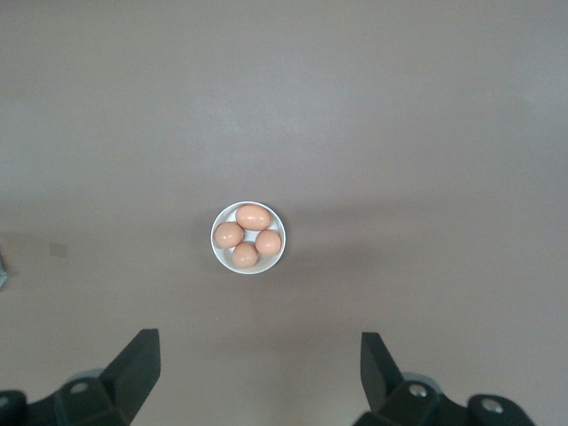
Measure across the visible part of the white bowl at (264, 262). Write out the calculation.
True span ≈ 12.1 cm
Edge pixels: (210, 237), (285, 237)
Apparent span = 285 - 210 = 75 px
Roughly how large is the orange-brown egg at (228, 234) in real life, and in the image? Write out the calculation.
True span ≈ 4.5 cm
Edge pixels: (218, 245), (238, 225)
Apparent span = sqrt((238 - 218)^2 + (245 - 225)^2) = 28 px
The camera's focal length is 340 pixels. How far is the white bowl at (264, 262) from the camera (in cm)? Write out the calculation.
Distance from the camera = focal length * true span / apparent span = 340 * 12.1 / 75 = 54.9 cm
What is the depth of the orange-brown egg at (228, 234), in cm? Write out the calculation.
Distance from the camera = focal length * true span / apparent span = 340 * 4.5 / 28 = 54.6 cm
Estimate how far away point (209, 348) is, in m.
0.629
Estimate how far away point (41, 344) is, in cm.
62.5
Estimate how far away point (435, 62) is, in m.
0.552
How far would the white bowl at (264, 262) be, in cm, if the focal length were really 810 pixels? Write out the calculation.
Distance from the camera = focal length * true span / apparent span = 810 * 12.1 / 75 = 130.7 cm
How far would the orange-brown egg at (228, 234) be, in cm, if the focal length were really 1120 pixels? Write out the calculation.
Distance from the camera = focal length * true span / apparent span = 1120 * 4.5 / 28 = 180.0 cm
